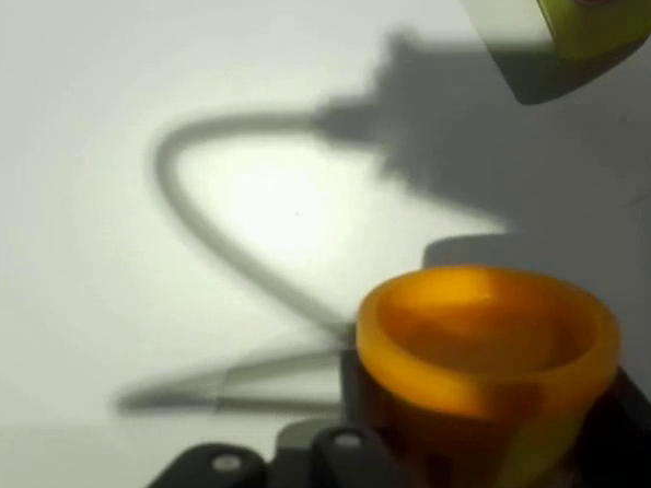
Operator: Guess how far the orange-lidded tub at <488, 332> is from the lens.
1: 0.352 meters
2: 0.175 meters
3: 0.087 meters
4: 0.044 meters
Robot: 2: 0.175 meters
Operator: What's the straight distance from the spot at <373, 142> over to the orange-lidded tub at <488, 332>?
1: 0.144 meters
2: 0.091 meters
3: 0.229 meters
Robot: 2: 0.091 meters
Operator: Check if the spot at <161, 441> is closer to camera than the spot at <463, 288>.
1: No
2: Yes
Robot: 1: No
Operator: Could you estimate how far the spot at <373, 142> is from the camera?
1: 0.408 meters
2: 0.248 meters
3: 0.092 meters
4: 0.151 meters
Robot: 2: 0.248 meters
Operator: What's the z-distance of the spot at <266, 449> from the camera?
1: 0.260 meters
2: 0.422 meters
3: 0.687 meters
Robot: 1: 0.260 meters
